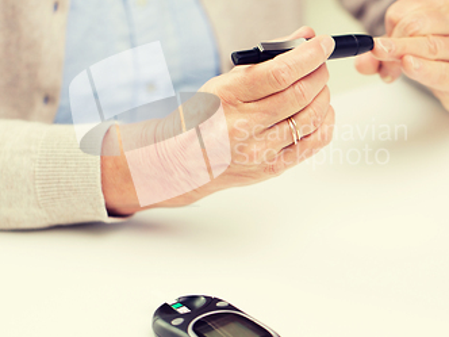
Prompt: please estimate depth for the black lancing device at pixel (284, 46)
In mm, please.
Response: 551 mm.

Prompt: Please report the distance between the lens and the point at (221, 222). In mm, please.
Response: 605 mm.

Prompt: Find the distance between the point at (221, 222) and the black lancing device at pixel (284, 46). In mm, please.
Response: I'd say 149 mm.

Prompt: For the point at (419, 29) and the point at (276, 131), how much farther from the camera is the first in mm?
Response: Just about 86 mm.

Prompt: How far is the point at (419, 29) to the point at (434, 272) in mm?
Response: Around 219 mm, point to point.

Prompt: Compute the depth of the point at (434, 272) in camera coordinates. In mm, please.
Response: 524 mm.

